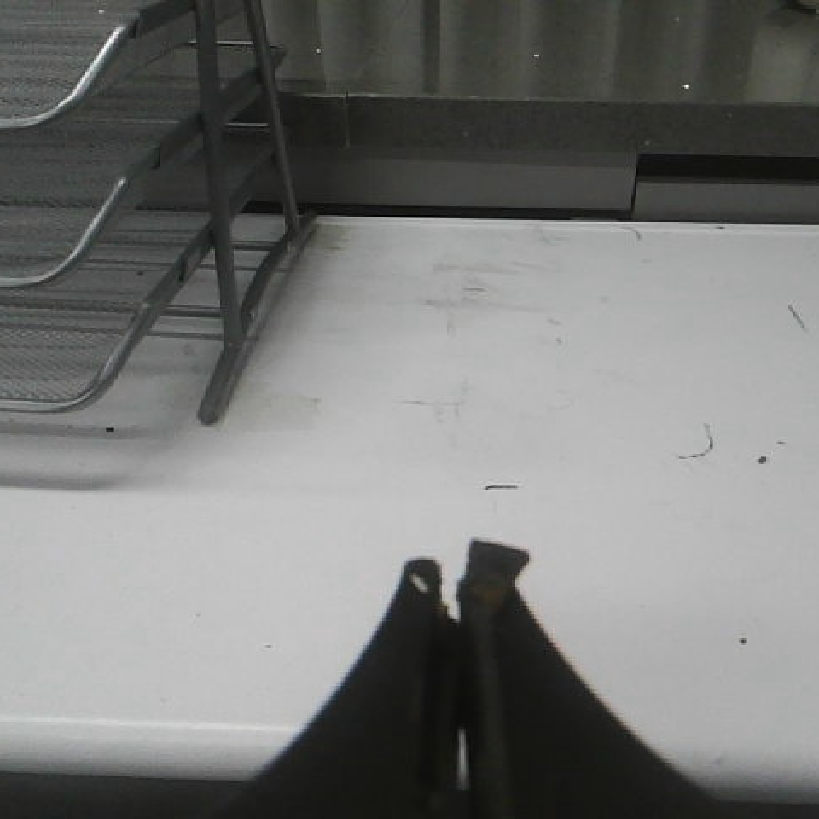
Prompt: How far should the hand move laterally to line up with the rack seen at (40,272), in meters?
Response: left 0.167

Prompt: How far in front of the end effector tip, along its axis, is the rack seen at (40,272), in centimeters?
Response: 23.7

